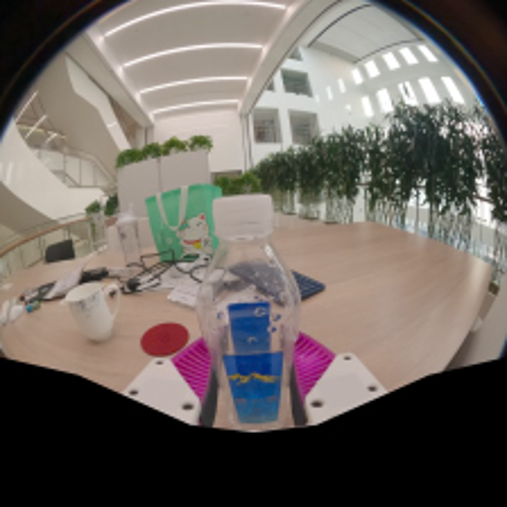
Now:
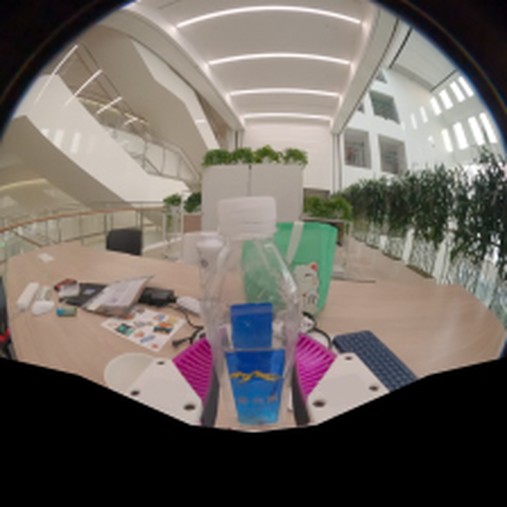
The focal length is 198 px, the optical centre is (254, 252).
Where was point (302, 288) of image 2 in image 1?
[197, 235]
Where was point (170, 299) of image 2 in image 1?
[105, 273]
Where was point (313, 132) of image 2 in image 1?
[220, 117]
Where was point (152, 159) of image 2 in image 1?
[71, 172]
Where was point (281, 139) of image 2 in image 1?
[189, 128]
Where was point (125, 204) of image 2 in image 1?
[53, 223]
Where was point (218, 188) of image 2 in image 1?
[132, 186]
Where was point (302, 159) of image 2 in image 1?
[206, 144]
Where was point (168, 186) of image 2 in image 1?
[87, 196]
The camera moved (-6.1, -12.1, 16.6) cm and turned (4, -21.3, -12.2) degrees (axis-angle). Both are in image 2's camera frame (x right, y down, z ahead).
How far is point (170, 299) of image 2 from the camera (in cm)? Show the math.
In image 1: (105, 273)
Lens distortion: too large to triangulate
Depth: about 56.8 cm
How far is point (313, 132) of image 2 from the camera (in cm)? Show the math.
In image 1: (220, 117)
Lens distortion: too large to triangulate
Depth: about 568.4 cm
